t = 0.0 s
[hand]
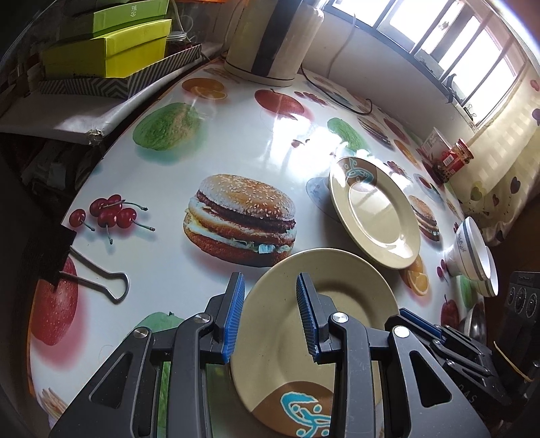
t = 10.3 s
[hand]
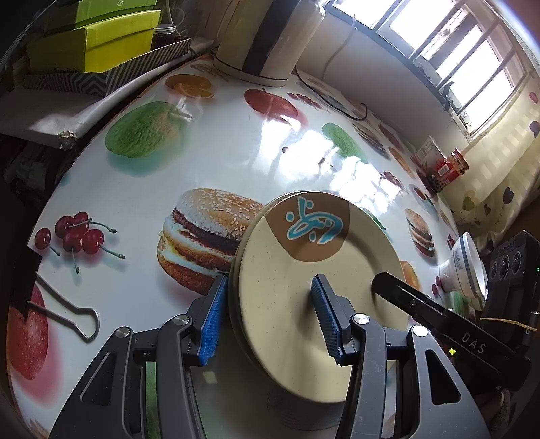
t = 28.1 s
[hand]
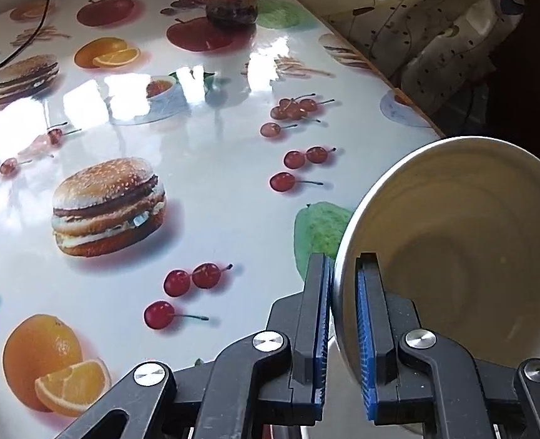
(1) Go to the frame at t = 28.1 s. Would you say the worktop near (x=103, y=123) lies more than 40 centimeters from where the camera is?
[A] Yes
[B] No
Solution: [B] No
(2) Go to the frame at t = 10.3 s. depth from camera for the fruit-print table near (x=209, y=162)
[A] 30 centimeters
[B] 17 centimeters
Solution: [B] 17 centimeters
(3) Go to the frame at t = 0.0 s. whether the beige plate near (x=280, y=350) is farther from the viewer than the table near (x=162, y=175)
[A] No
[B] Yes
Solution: [A] No
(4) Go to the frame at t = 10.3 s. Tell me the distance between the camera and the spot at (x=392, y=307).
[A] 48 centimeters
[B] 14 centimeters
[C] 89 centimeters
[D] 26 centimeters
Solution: [B] 14 centimeters
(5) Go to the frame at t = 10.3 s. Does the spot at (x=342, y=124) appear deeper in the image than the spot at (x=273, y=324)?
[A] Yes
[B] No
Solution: [A] Yes
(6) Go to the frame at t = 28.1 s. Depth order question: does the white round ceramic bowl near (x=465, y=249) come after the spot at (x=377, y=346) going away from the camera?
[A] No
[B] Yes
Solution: [B] Yes
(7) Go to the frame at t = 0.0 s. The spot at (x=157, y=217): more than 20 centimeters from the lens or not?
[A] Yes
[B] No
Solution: [B] No
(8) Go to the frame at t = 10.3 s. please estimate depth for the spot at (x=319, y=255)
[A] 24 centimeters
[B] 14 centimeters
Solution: [B] 14 centimeters
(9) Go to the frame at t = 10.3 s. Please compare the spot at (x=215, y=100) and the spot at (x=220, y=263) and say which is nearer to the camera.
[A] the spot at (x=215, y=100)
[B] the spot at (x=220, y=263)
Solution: [B] the spot at (x=220, y=263)
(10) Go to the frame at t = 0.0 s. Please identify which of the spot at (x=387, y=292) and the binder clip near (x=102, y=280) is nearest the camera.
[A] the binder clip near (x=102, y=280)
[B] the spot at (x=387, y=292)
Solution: [A] the binder clip near (x=102, y=280)
